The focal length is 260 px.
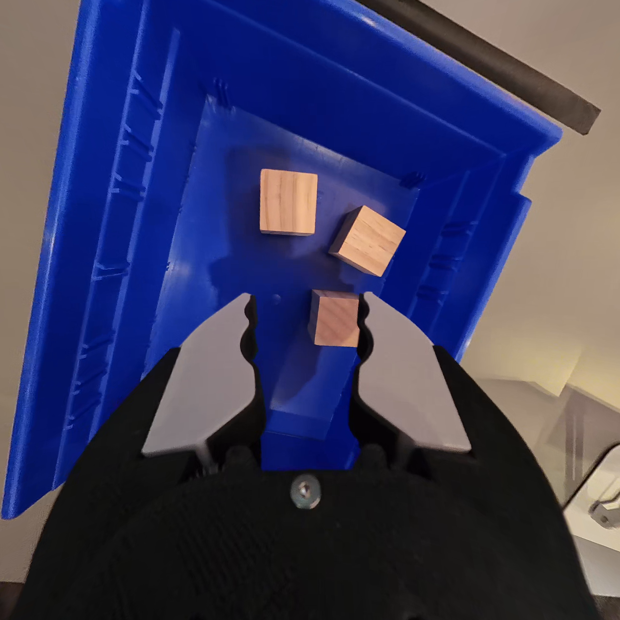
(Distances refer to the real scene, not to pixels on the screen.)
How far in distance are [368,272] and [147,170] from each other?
0.165 meters

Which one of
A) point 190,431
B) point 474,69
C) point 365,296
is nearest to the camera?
point 190,431

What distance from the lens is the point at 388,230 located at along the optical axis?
0.630 ft

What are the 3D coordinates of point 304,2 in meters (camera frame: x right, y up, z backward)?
(-0.002, 0.128, -0.108)

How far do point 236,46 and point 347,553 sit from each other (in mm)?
211

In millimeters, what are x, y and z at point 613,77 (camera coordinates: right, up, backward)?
(272, 208, -233)

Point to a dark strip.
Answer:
(503,84)

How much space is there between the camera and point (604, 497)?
40.4 cm

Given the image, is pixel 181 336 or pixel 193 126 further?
pixel 181 336

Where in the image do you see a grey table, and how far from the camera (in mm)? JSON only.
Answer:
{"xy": [553, 67], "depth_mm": 223}

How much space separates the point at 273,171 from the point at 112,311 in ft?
0.446

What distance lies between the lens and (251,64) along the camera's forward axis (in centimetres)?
14.9

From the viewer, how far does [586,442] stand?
1.238 feet

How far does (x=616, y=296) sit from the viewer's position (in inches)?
12.58

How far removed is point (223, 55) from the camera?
0.483ft

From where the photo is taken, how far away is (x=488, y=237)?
0.153m

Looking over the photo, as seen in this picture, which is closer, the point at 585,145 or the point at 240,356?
the point at 240,356

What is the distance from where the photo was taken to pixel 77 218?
4.59 inches

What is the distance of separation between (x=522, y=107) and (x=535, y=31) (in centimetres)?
17.9
